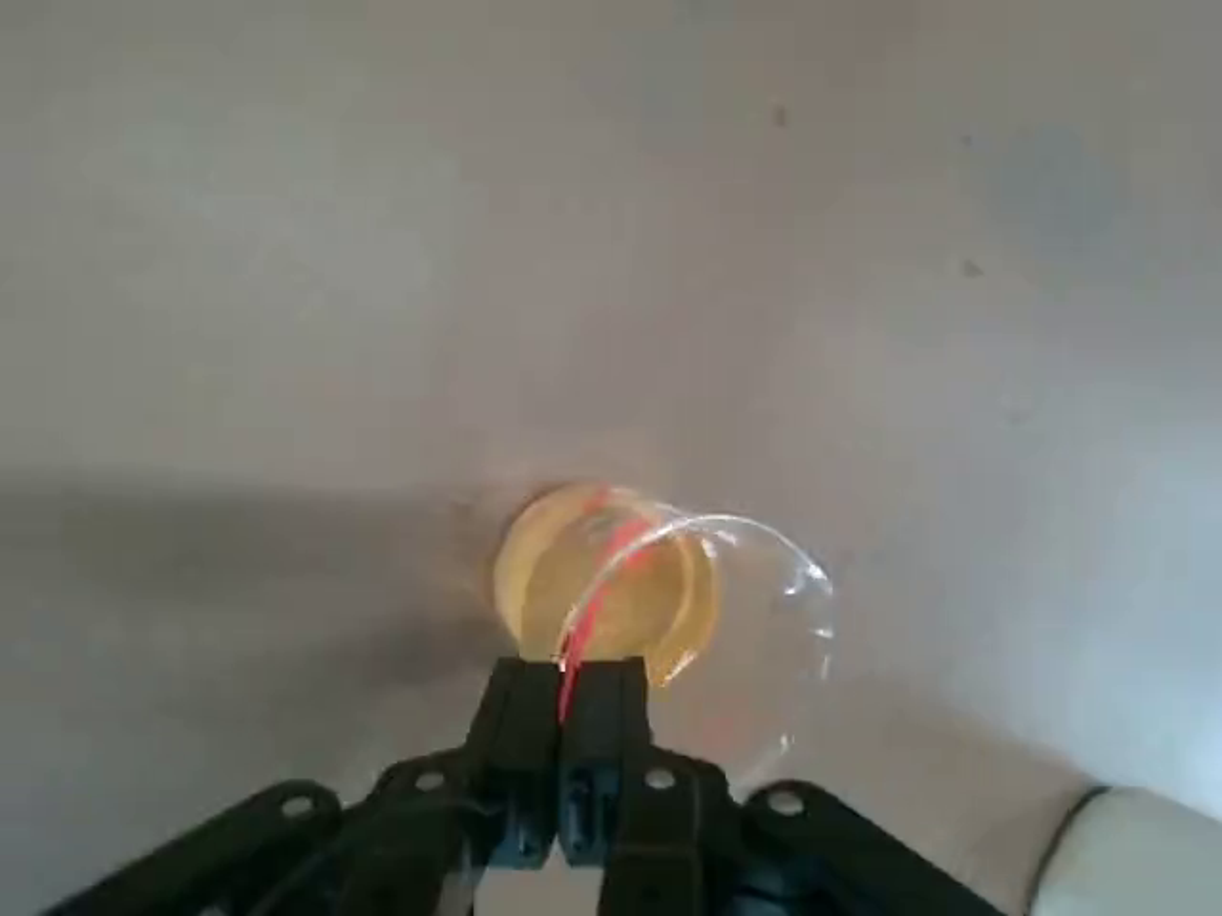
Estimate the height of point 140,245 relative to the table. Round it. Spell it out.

zero centimetres

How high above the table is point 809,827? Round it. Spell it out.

eighteen centimetres

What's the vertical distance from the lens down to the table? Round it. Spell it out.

twenty-five centimetres

